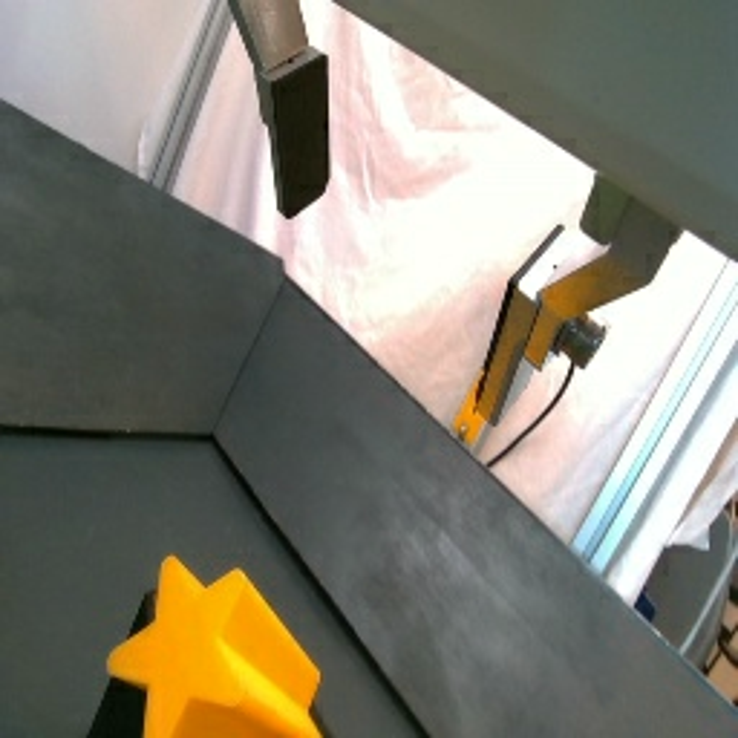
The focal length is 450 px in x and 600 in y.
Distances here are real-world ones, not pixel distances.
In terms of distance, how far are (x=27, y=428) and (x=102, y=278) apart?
123 mm

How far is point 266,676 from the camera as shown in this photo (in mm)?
204

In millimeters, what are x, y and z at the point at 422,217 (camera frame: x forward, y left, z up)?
(707, -97, 182)

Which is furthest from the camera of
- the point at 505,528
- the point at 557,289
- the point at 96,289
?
the point at 505,528

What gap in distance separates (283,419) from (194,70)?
0.704 metres

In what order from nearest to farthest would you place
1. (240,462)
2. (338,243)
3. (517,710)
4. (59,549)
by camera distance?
(59,549)
(517,710)
(240,462)
(338,243)

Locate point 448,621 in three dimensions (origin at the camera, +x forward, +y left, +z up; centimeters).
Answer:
(41.9, -8.2, -17.4)

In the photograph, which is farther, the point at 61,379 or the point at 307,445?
the point at 307,445

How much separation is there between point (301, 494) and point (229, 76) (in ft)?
2.386

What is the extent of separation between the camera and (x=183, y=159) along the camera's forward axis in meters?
0.952

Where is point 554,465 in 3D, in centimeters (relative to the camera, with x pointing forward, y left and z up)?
(55.9, -24.2, -8.7)

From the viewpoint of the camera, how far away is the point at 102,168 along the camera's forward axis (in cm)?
44.3

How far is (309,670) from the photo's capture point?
0.256 meters

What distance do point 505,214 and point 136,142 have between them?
31.17 inches

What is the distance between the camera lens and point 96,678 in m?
0.261

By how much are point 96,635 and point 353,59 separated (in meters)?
0.763

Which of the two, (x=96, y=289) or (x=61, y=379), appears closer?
(x=61, y=379)

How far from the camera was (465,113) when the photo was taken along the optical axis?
69.8 cm

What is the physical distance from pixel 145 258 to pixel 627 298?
0.557 m

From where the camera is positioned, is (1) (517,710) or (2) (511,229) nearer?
(1) (517,710)

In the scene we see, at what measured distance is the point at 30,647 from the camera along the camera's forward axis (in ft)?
0.831

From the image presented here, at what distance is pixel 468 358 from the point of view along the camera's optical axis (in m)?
0.622

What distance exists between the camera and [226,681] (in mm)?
156
